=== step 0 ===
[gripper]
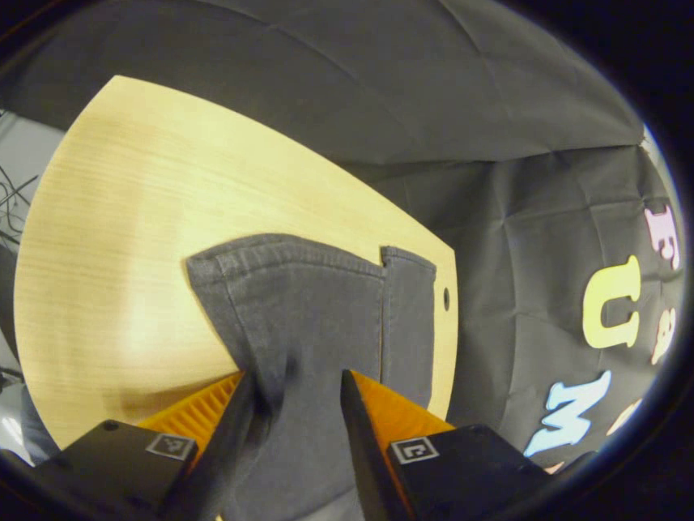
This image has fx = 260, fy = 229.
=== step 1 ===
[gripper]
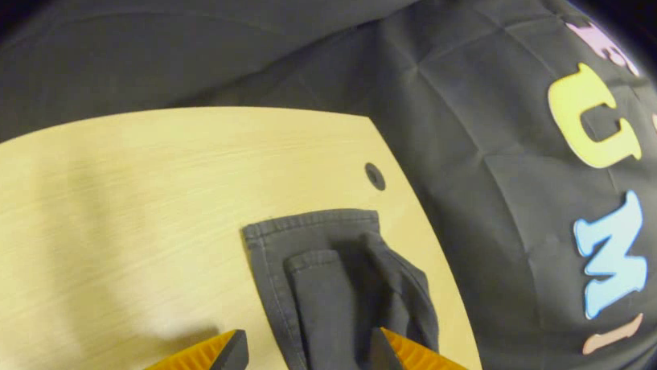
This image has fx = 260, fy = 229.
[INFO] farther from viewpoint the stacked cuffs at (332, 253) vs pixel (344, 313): stacked cuffs at (332, 253)
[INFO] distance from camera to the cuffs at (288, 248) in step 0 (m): 0.193
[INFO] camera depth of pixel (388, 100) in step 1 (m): 0.861
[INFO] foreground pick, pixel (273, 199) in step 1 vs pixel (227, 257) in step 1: pixel (227, 257) in step 1
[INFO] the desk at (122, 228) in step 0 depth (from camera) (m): 0.102
